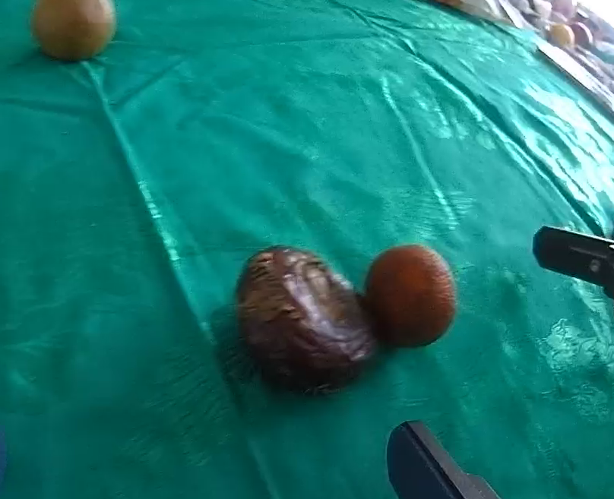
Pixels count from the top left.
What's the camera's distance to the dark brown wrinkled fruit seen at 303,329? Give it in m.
Around 0.118 m.
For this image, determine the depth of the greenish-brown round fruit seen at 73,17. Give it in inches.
Around 8.0 in.
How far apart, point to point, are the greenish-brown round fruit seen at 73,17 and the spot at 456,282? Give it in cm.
Around 22.4 cm.
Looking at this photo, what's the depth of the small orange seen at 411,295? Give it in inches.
Around 5.3 in.
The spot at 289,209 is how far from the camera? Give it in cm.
Around 18.1 cm.
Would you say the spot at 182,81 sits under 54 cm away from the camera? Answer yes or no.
Yes.
